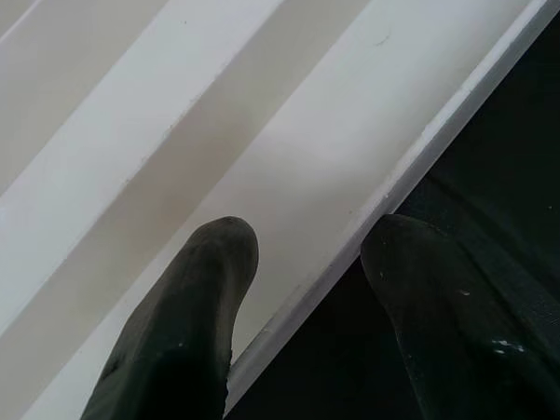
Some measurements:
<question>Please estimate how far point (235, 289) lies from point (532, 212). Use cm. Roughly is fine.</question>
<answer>~10 centimetres.</answer>
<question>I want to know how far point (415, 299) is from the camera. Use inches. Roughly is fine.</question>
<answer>~3 inches.</answer>
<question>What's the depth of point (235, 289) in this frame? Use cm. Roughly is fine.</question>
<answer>~8 centimetres.</answer>
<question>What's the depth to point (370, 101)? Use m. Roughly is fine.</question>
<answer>~0.15 metres.</answer>
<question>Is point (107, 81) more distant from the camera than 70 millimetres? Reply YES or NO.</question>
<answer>YES.</answer>
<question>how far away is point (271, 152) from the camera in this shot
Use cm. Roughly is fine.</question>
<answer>~15 centimetres.</answer>
